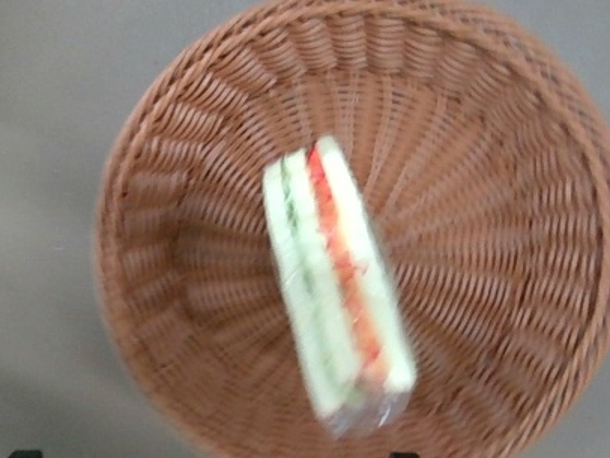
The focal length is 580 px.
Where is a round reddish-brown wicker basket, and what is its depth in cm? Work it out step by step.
Location: (501, 131)
Opposite edges: (181, 56), (551, 426)
Span in pixels = sqrt((551 - 181)**2 + (426 - 56)**2) = 523 px
Actual span ~ 28.5 cm
Depth = focal length * actual span / span in pixels = 580 * 28.5 / 523 = 31.6 cm
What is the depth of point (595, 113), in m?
0.285
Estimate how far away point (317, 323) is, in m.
0.274
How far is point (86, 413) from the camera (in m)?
0.420
